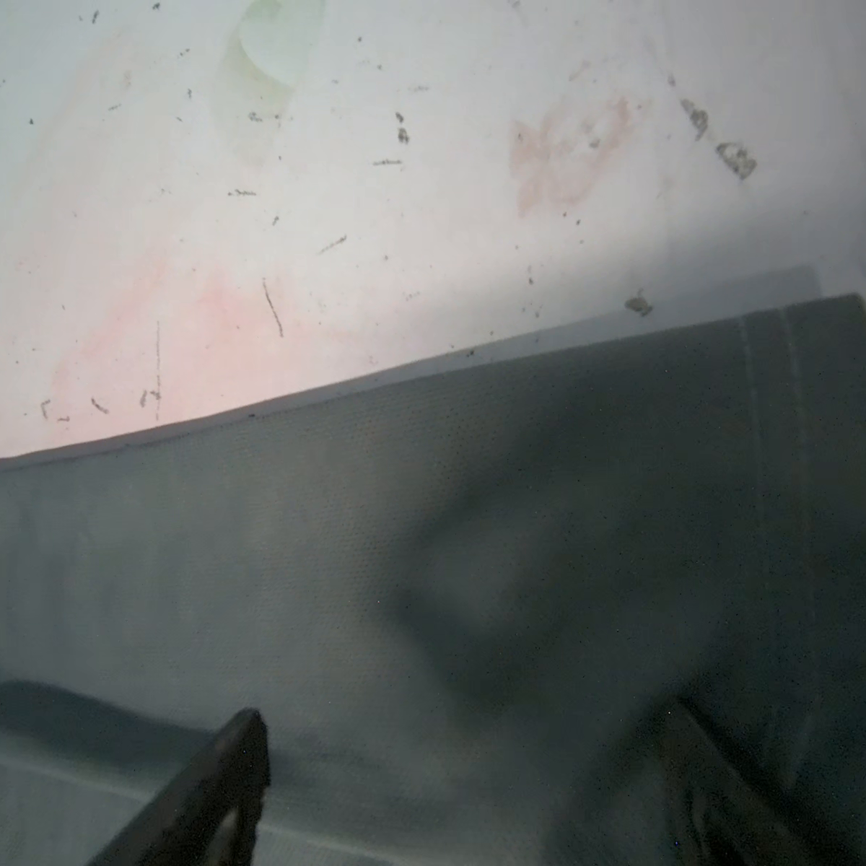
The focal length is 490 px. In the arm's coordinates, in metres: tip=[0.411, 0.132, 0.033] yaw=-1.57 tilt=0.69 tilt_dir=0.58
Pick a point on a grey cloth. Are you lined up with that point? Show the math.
Grey cloth: pixel (452, 566)
Spot straight below the gripper: (479, 694)
Gap right in the image ≈ -0.006 m
Gap up in the image ≈ 0.026 m
Image right, in the arm's axes = (cos(yaw), sin(yaw)) = (cos(-1.57), sin(-1.57)) = (0.001, -1.000)
Image up, in the arm's axes = (-sin(yaw), cos(yaw)) = (1.000, 0.001)
Move = gap right · image right + gap up · image up = -0.006 · (0.001, -1.000) + 0.026 · (1.000, 0.001) = (0.026, 0.006) m
New position = tip + move = (0.411, 0.132) + (0.026, 0.006) = (0.437, 0.138) m
Distance to move = √(0.026² + 0.006²) = 0.027 m
Lined up (within 0.02 m)? 0.027 ≥ 0.02, so no
